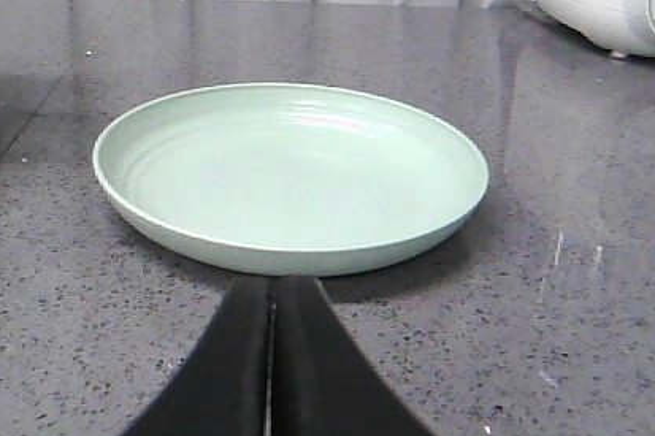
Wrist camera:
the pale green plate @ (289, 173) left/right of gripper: right
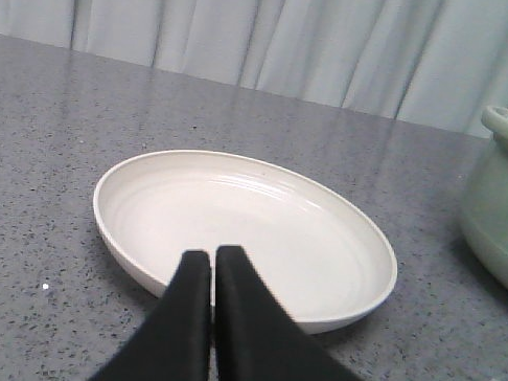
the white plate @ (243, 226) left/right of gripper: right
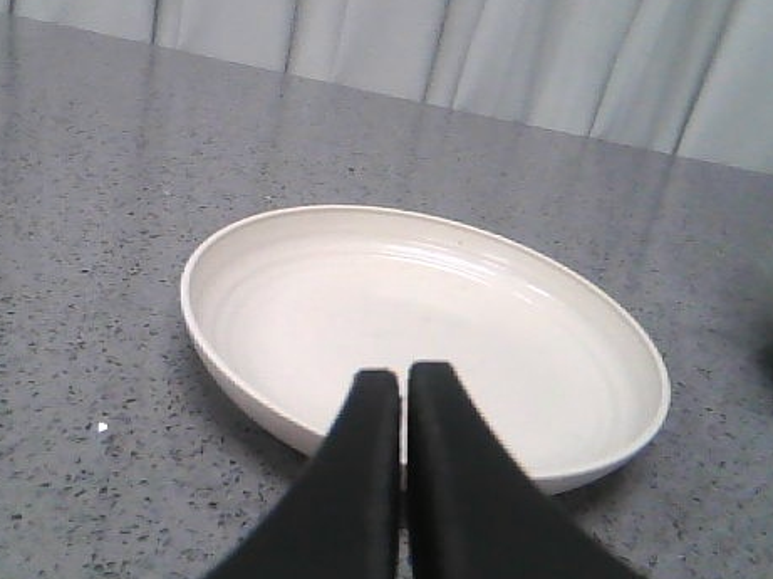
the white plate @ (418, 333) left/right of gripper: right
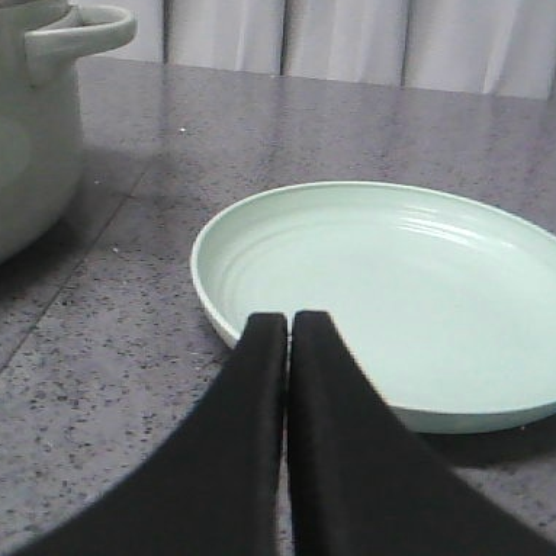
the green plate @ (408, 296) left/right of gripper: right
